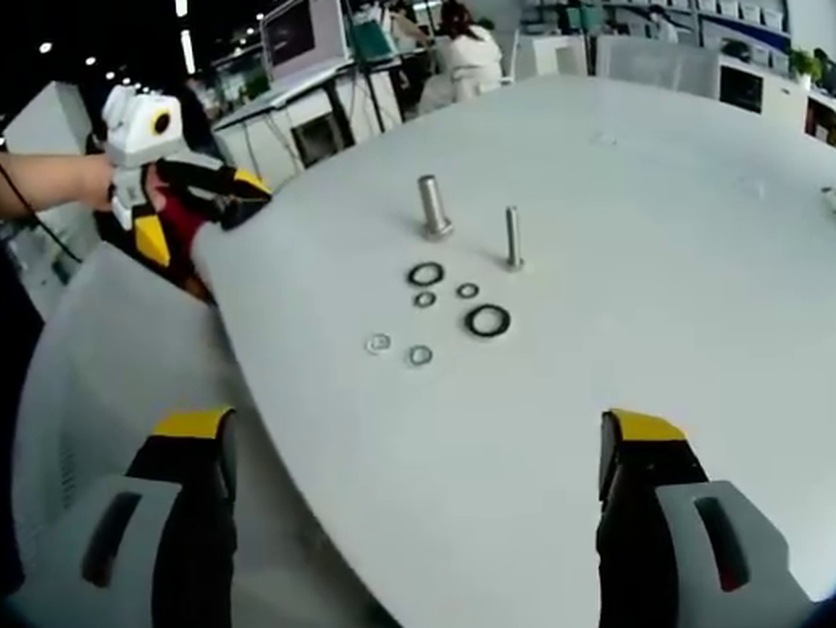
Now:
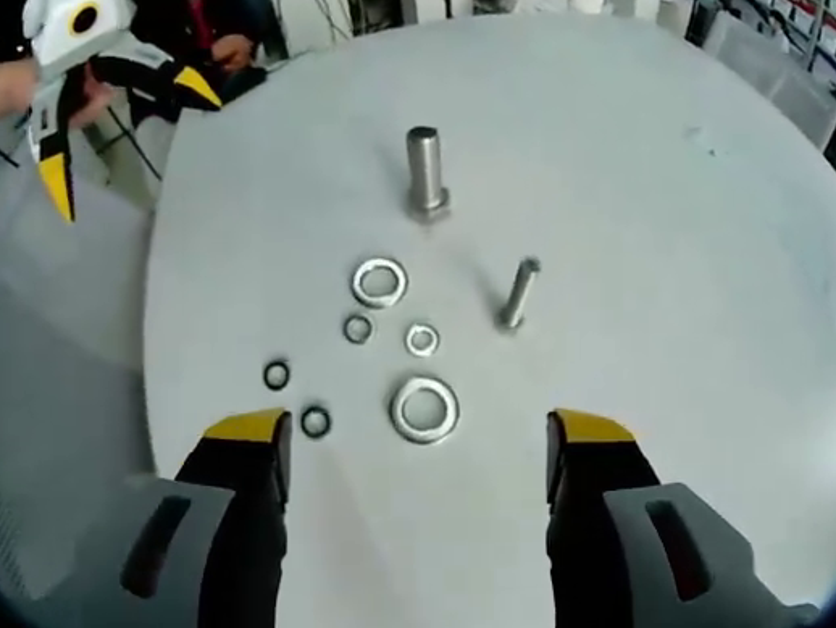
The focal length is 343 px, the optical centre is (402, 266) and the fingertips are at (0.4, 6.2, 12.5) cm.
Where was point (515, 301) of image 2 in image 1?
[512, 240]
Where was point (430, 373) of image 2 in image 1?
[482, 305]
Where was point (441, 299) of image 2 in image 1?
[470, 269]
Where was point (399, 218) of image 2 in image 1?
[421, 241]
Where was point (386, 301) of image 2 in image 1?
[436, 281]
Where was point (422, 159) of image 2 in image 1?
[429, 195]
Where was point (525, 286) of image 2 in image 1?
[513, 224]
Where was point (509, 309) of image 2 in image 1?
[511, 253]
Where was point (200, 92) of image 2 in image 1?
[256, 185]
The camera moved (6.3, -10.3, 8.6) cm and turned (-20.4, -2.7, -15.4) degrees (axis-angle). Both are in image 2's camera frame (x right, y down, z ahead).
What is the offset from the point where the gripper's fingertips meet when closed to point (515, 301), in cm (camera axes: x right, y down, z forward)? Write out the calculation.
Match in image 1: (512, 240)
Lens distortion: small
With the camera's turn undone = (512, 240) rotated by (20.4, 2.7, 15.4) degrees = (560, 145)
Shift in y = 145 - 301 = -156 px
Pixels from centre = 145 - 266 = -121 px
Depth = (focal length · move down - pixels from centre · move ahead) / shift = (343 · (-10.3) - (-121) · 8.6) / (-156) = (-3532.9 - (-1040.6)) / (-156) = -2492.3 / (-156) = 16.0 cm
Right of the camera ≈ 5.5 cm
Down from the camera ≈ 1.7 cm
Offset = (right, down, depth) - fingertips = (5.5, 1.7, 16.0) - (0.4, 6.2, 12.5) = (5.1, -4.5, 3.5) cm
Would closing now pinch that exact spot? no
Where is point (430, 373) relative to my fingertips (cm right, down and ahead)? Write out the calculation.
Match in image 1: (482, 305)
Lens distortion: small
With the camera's turn undone = (482, 305) rotated by (20.4, 2.7, 15.4) degrees = (503, 205)
Shift in y = 205 - 373 = -168 px
Pixels from centre = 205 - 266 = -61 px
Depth = (focal length · move down - pixels from centre · move ahead) / shift = (343 · (-10.3) - (-61) · 8.6) / (-168) = (-3532.9 - (-524.6)) / (-168) = -3008.3 / (-168) = 17.9 cm
Right of the camera ≈ 1.5 cm
Down from the camera ≈ 5.8 cm
Offset = (right, down, depth) - fingertips = (1.5, 5.8, 17.9) - (0.4, 6.2, 12.5) = (1.1, -0.4, 5.4) cm
Would closing now pinch that exact spot? no
